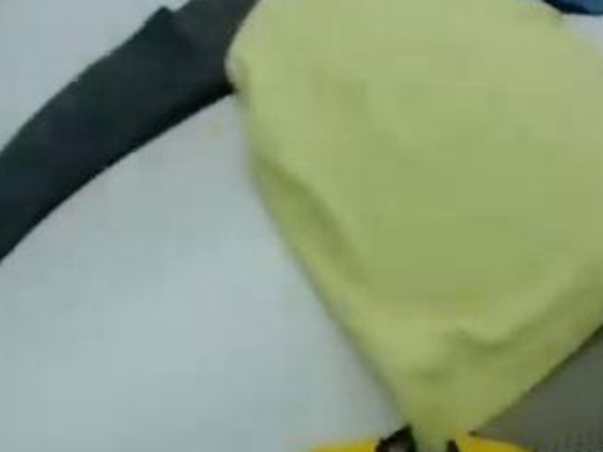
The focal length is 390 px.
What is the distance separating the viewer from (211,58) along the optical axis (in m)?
0.260

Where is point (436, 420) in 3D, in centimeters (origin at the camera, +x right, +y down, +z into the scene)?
(5.3, 8.1, 13.8)

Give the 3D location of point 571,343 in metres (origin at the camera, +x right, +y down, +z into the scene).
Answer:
(0.133, 0.058, 0.152)

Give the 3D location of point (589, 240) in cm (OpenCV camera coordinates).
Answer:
(15.9, 0.4, 17.3)

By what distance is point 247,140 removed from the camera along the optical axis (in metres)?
0.219

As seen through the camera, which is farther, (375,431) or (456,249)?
(456,249)

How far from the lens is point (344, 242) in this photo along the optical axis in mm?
182

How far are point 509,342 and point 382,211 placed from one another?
0.089 metres

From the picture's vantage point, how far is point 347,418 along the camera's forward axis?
0.479 ft

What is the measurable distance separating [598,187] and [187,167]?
0.250 m

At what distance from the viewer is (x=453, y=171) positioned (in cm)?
19.5

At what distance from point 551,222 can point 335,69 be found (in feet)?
0.541

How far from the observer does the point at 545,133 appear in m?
0.212

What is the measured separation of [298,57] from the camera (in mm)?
249

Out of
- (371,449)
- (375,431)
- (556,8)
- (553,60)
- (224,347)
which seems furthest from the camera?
(556,8)

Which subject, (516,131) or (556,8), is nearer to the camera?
(516,131)

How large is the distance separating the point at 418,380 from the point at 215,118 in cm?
18.7

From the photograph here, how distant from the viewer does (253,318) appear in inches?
6.70

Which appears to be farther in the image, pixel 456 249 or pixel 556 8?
pixel 556 8

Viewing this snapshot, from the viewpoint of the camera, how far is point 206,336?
0.167 metres

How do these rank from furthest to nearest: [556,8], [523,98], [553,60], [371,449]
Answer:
[556,8], [553,60], [523,98], [371,449]

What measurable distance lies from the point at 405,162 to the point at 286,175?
0.210 ft

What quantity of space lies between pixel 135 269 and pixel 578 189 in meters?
0.255
